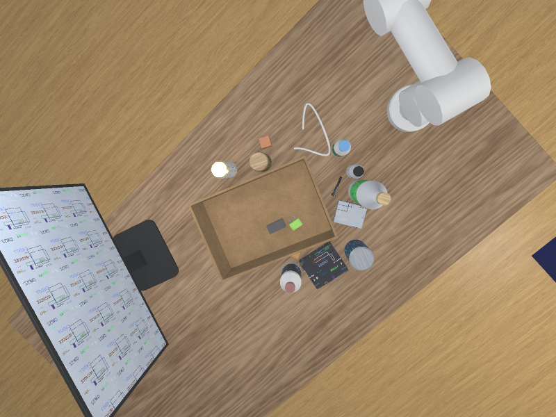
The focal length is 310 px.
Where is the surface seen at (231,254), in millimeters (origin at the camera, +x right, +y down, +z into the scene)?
(-161, 158, 1077)

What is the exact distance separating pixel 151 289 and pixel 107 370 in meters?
0.391

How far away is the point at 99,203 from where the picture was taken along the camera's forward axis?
6.168ft

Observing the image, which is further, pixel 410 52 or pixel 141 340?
pixel 141 340

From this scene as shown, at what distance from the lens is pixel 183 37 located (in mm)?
1733

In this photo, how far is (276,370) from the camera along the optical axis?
3.662 feet

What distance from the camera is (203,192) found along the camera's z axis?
1062mm

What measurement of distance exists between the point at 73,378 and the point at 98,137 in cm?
153.8

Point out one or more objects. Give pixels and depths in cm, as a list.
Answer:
- bottle [290,277]: 94.6 cm
- can [223,169]: 91.3 cm

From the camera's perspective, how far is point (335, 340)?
108.8cm

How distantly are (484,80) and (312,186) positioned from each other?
527 mm

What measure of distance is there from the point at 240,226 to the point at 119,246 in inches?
16.93

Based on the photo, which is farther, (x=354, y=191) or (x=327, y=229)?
(x=327, y=229)

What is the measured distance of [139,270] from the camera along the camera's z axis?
1.100 meters

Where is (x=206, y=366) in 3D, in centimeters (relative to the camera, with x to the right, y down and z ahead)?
(-26.0, 57.1, 113.5)

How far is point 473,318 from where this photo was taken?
179.4 centimetres

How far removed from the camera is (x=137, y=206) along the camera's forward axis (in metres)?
1.084
